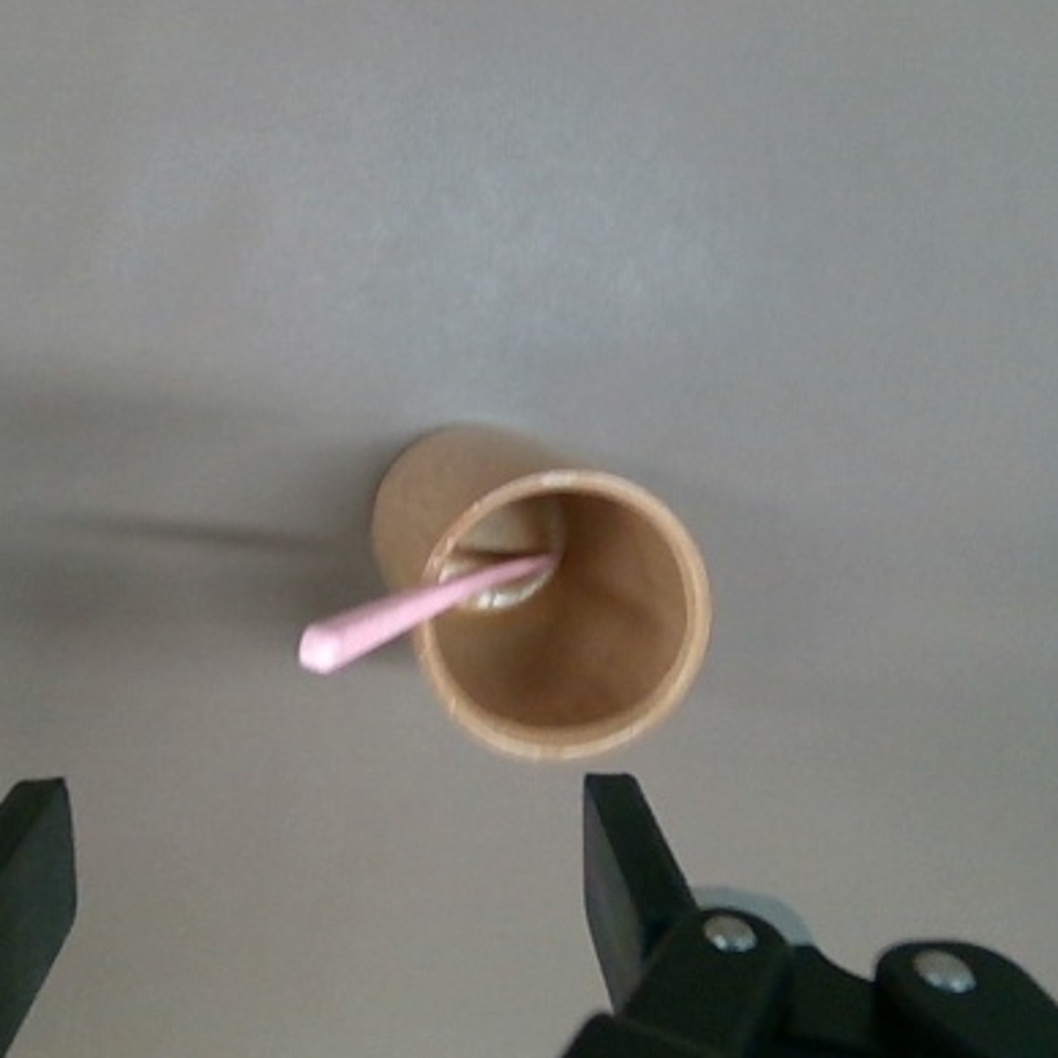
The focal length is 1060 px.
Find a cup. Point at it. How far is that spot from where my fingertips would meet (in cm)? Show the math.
Where the fingertips would meet: pixel (327, 811), depth ≈ 16.4 cm
Cup: pixel (568, 661), depth ≈ 33.9 cm
Forward = object depth − fingertip depth = 33.9 − 16.4 = 17.5 cm
Right of the fingertips ≈ 6.6 cm
Down from the fingertips ≈ 1.6 cm
Distance = √(forward² + right² + down²) = √(17.5² + 6.6² + 1.6²) = 18.8 cm
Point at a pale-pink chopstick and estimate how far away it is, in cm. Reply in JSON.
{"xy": [331, 642], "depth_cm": 21.0}
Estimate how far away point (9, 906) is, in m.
0.128
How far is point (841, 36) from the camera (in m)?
0.386
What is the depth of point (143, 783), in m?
0.395
